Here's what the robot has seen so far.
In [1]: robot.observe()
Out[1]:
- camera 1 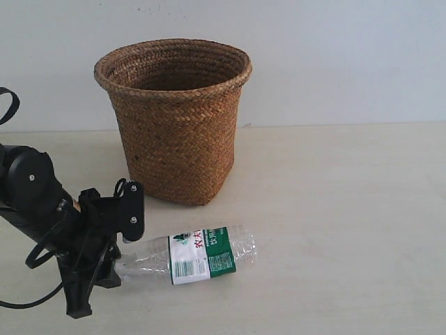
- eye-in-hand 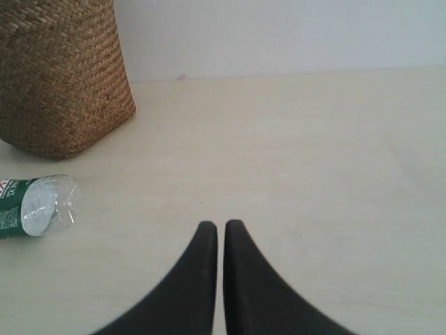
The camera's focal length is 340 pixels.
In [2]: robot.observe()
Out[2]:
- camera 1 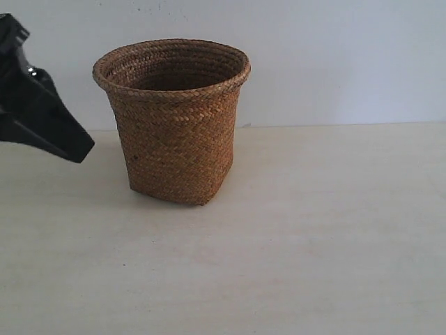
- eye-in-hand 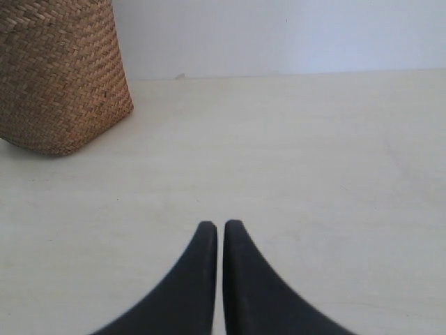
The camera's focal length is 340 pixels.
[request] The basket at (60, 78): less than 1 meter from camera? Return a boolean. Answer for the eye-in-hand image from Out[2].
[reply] True
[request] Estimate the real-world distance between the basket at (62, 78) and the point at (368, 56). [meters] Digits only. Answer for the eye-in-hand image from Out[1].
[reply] 0.510
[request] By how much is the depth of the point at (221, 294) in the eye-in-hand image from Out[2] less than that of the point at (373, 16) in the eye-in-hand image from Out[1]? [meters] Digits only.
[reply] 0.480
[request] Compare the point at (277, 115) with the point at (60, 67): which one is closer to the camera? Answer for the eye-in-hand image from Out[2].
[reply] point at (60, 67)
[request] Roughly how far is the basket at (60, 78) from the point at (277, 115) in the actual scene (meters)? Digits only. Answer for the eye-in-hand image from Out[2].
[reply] 0.319
